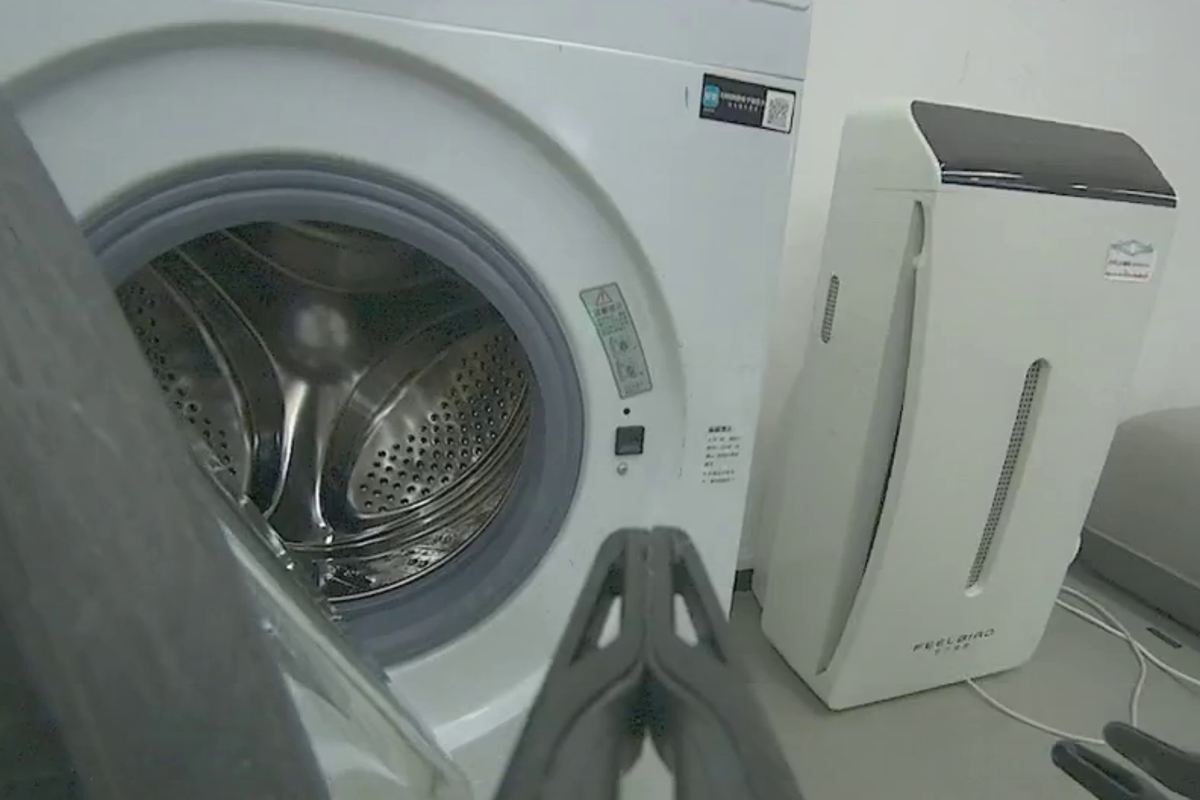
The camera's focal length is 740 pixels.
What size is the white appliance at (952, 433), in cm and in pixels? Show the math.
Physical size ~ 72.9 cm
Edges: (895, 695), (1021, 118)
Apparent size = sqrt((1021 - 895)**2 + (695 - 118)**2) = 591 px
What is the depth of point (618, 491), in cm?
55.3
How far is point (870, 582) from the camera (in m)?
0.925
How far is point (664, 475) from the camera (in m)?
0.556
